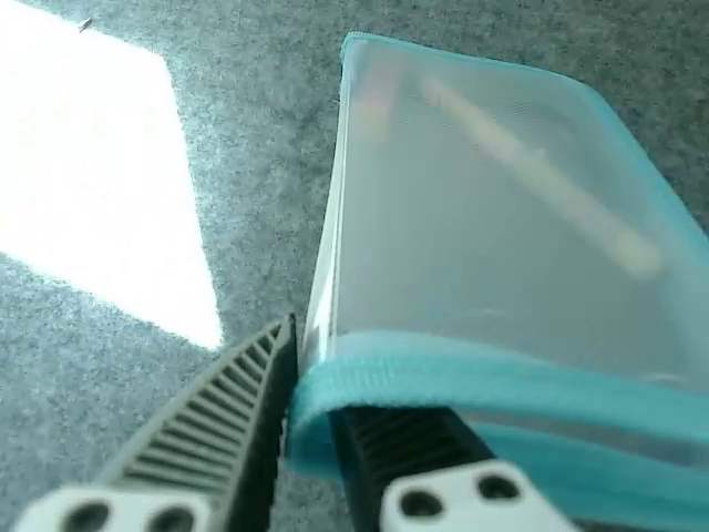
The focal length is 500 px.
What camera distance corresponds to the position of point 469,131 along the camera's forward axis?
185 mm

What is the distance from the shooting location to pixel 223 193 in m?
0.238

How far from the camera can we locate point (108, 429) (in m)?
0.212

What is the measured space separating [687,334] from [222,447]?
0.159 metres

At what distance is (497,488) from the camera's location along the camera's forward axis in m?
0.065

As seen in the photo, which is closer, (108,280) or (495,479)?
(495,479)

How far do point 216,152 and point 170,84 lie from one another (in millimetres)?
46

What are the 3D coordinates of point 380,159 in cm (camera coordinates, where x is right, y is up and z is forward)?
(0.9, 3.8, 17.2)

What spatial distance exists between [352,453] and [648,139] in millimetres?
228

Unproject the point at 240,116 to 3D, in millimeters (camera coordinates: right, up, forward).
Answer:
(-56, 75, 248)

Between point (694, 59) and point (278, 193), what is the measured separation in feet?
0.702

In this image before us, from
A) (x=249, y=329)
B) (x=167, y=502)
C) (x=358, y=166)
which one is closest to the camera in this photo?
(x=167, y=502)

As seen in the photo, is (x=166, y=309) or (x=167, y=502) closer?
(x=167, y=502)

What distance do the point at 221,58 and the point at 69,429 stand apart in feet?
0.620

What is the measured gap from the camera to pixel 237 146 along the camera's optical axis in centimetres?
24.4

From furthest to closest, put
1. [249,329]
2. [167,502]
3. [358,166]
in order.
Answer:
[249,329] → [358,166] → [167,502]

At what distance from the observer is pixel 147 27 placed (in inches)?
10.40

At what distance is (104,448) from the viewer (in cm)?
21.0

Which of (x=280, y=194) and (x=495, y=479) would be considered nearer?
(x=495, y=479)

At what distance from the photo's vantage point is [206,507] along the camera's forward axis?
61 millimetres

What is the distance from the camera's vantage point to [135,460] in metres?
0.071

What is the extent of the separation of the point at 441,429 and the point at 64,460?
196 millimetres

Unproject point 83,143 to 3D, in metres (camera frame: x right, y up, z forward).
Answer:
(-0.133, 0.062, 0.248)
